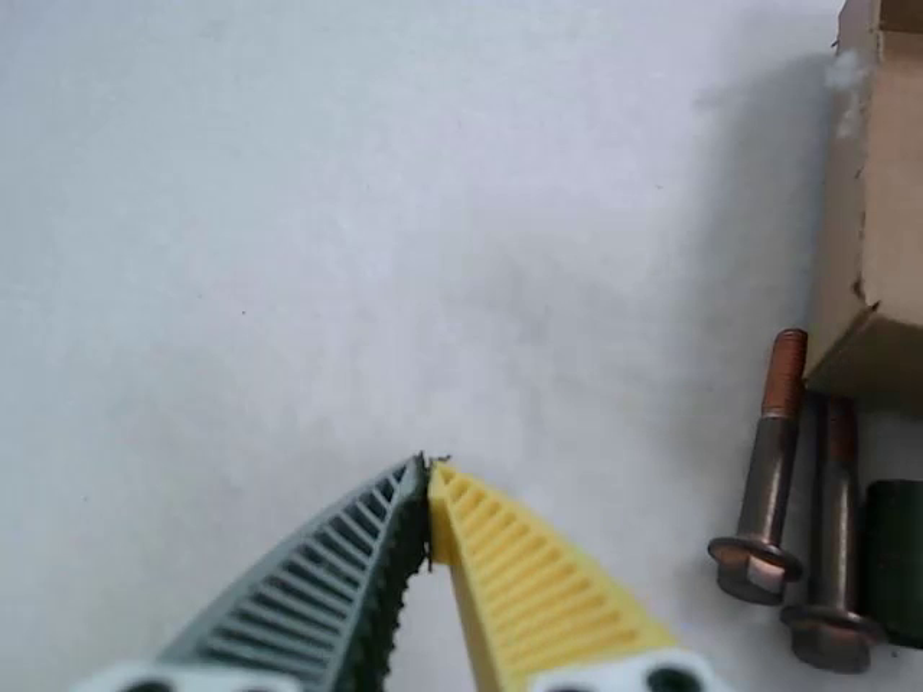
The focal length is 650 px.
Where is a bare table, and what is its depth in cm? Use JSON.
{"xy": [290, 216], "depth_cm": 23.5}
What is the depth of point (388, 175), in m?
0.24
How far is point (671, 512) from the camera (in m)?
0.17
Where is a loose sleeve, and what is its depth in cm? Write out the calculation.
Position in the image: (897, 562)
Edge pixels: (891, 480), (891, 642)
Size in the image = 642 - 480 = 162 px
True size ≈ 3.5 cm
Depth = focal length · true size / size in the image = 650 · 3.5 / 162 = 14.0 cm
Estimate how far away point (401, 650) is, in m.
0.16
